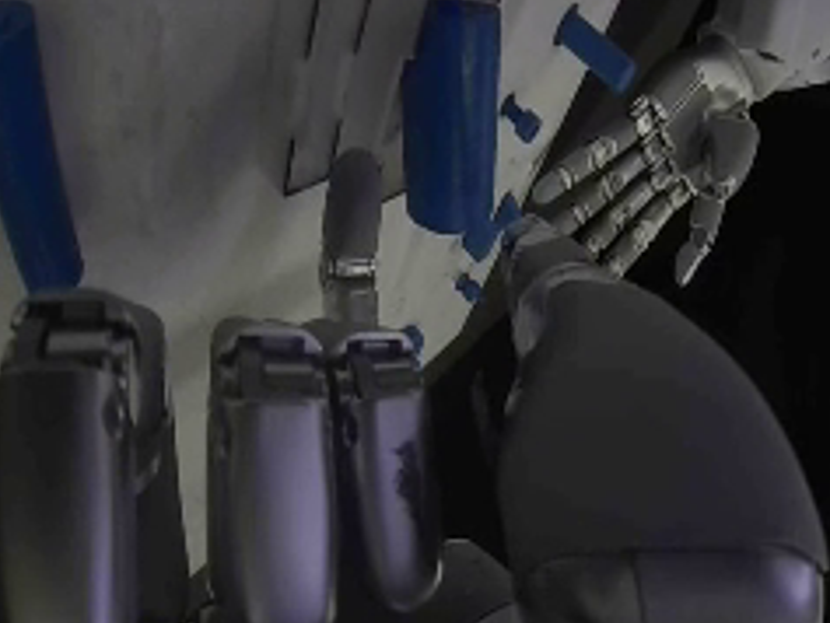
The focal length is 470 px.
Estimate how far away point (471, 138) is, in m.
0.140
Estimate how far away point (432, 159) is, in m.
0.143
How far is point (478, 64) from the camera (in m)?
0.132
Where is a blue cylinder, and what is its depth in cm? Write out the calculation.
Location: (450, 96)
Opposite edges: (404, 113), (495, 113)
Apparent size = 495 − 404 = 91 px
Real size ≈ 2.8 cm
Depth = focal length × real size / apparent size = 470 × 2.8 / 91 = 14.5 cm
